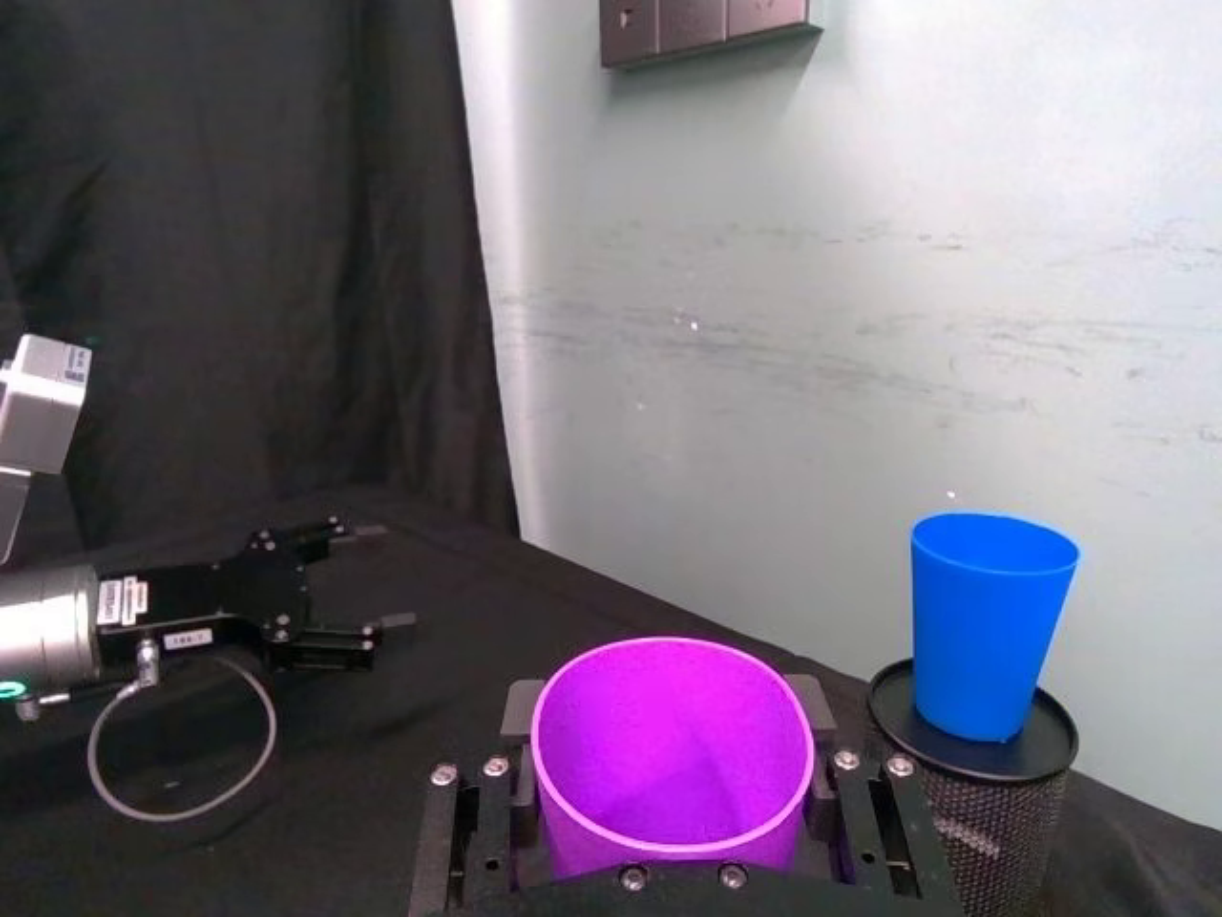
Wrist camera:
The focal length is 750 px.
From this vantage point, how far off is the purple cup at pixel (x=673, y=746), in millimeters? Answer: 166
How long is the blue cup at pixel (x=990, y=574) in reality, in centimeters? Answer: 9.7
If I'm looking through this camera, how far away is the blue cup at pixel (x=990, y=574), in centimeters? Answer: 27.9
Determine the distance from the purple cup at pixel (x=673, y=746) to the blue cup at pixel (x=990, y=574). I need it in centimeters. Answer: 17.2
